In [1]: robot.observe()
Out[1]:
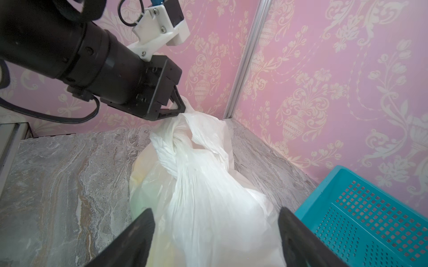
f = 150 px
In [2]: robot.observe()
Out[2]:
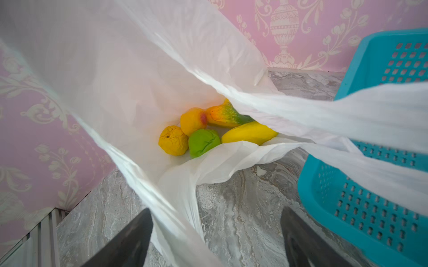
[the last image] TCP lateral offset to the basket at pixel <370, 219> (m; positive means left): -0.22
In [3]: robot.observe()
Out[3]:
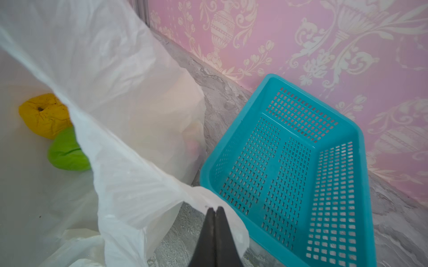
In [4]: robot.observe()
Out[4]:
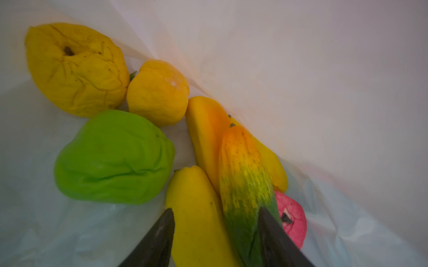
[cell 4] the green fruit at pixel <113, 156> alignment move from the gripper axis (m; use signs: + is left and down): [0.07, -0.03]
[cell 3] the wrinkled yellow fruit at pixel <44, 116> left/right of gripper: left
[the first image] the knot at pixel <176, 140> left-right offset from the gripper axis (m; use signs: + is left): 0.05
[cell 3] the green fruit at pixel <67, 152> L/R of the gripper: left
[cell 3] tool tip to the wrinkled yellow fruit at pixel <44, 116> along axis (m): 0.17
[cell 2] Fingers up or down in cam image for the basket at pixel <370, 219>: down
